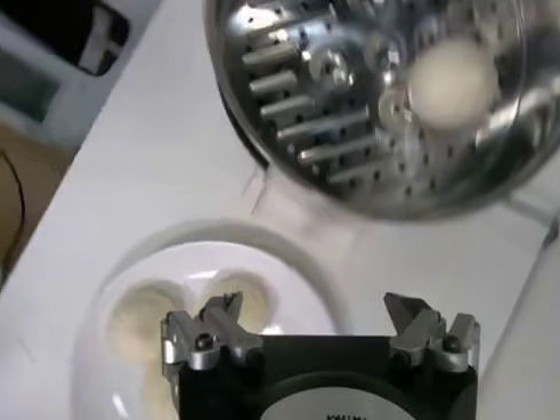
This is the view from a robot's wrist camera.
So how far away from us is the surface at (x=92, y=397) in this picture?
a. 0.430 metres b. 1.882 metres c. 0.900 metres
a.
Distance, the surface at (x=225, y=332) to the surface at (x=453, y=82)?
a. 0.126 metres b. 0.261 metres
b.
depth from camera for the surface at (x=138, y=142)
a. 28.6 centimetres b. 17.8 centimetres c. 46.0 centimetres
c.
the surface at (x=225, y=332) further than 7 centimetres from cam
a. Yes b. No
a.
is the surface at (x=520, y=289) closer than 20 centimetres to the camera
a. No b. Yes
a.
